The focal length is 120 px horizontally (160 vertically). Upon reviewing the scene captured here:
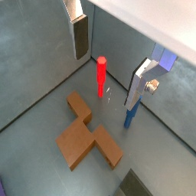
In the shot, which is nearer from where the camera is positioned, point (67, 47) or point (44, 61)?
point (44, 61)

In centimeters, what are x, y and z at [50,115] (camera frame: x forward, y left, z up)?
(33.4, 12.7, -3.4)

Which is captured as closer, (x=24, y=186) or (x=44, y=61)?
(x=24, y=186)

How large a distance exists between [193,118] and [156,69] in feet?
0.889

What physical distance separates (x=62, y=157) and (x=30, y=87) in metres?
0.175

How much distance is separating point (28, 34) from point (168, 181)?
441 mm

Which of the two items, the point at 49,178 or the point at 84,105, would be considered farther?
the point at 84,105

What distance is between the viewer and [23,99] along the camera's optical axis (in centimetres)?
32.8

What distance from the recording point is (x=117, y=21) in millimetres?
393

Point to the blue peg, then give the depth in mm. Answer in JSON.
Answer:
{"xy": [131, 117], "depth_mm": 284}

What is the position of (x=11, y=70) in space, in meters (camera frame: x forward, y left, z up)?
(0.310, 0.219, 0.055)

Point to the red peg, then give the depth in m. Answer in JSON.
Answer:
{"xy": [101, 76], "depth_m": 0.311}

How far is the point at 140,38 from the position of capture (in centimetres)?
35.5

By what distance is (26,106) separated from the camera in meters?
0.333

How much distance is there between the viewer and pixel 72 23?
142mm

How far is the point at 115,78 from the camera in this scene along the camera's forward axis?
0.396 metres

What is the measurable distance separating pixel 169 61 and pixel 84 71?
343 millimetres

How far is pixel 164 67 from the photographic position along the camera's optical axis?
9.3cm

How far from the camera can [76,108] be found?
1.016 ft
